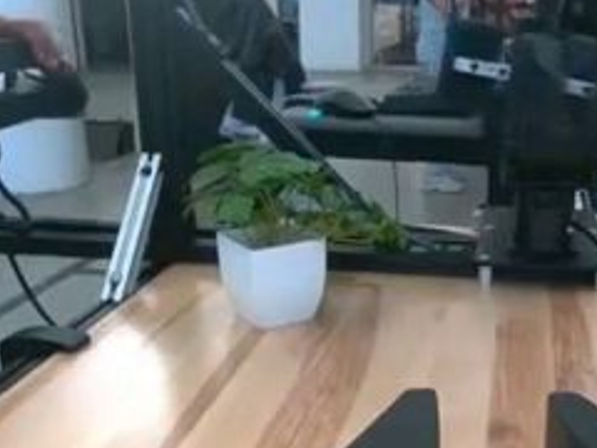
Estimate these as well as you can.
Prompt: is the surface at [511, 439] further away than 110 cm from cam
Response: No

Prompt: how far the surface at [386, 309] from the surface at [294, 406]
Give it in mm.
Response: Approximately 185 mm

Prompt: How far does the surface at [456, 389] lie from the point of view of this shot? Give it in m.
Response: Approximately 0.528 m

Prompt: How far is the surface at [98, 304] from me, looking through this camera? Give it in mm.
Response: Approximately 698 mm

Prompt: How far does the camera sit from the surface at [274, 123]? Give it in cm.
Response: Approximately 74.7 cm

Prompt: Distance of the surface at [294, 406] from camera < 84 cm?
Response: Yes

